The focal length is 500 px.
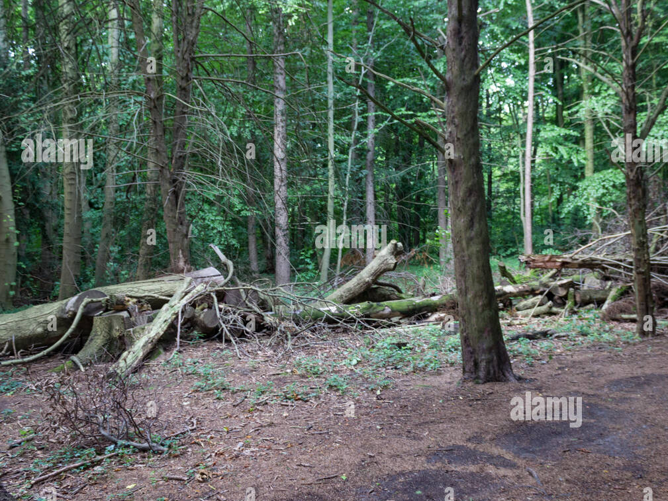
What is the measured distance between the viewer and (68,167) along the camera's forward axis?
37.8 feet

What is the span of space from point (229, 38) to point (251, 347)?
6047mm

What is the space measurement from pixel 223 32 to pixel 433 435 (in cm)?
982

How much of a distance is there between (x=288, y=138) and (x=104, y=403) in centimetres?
588

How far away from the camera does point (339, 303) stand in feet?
35.3

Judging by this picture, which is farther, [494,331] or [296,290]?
[296,290]

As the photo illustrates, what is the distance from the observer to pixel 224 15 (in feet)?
34.2

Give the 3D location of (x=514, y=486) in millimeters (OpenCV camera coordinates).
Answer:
(1279, 1672, 3458)

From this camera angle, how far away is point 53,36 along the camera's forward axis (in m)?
4.98

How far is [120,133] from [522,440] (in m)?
8.24

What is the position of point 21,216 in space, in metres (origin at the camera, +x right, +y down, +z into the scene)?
(-9.17, -0.98, 15.16)

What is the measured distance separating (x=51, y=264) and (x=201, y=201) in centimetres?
832

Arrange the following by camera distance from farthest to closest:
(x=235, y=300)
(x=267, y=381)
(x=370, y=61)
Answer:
1. (x=370, y=61)
2. (x=235, y=300)
3. (x=267, y=381)

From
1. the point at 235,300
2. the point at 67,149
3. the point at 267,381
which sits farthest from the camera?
the point at 235,300

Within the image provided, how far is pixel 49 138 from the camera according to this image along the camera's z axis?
29.5 feet

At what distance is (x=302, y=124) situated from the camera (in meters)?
9.60

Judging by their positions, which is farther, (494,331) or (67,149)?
(67,149)

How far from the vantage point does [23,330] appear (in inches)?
328

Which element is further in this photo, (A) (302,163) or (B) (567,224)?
(B) (567,224)

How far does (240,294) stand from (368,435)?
5.41m

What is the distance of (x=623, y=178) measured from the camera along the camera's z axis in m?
18.0

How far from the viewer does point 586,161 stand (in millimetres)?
19393

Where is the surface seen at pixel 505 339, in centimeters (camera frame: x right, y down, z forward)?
(304, 158, 876)
